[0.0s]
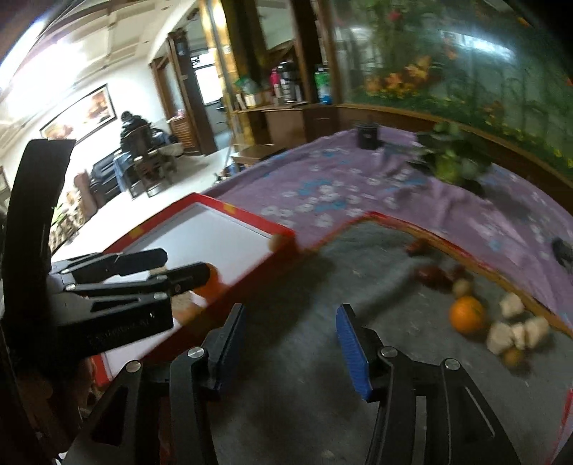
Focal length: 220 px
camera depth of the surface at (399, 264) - 21.2 cm
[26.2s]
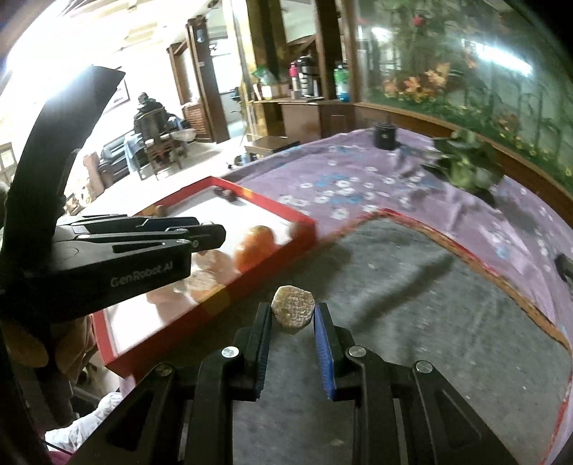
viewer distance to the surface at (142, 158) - 272.8 cm
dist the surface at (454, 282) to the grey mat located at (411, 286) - 5.6 cm
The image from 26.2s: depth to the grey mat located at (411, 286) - 19.3 cm
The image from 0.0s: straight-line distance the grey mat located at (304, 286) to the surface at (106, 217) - 371.8 cm
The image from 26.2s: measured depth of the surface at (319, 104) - 125.8 cm
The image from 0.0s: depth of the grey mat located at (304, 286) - 21.7 cm
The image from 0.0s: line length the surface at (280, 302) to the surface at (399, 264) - 13.0 cm
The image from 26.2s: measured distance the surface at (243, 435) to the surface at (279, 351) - 7.8 cm
